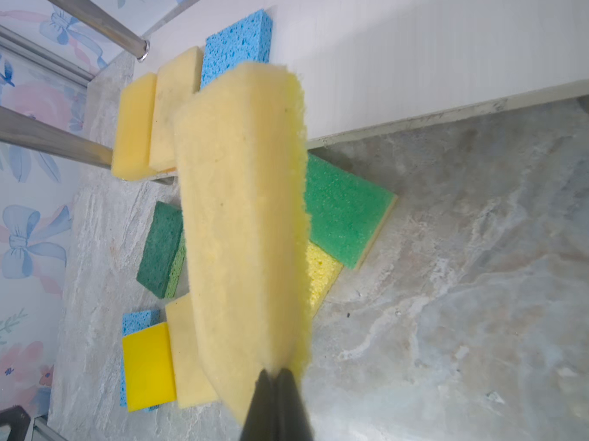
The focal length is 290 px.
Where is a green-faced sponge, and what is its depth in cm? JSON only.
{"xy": [348, 203], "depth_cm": 25.4}
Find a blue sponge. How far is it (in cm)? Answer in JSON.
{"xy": [239, 44], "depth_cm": 27.3}
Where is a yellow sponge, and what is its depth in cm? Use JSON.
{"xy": [147, 350], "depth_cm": 36.6}
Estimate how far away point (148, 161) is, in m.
0.331
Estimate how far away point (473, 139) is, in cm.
22.3
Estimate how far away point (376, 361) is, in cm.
24.0
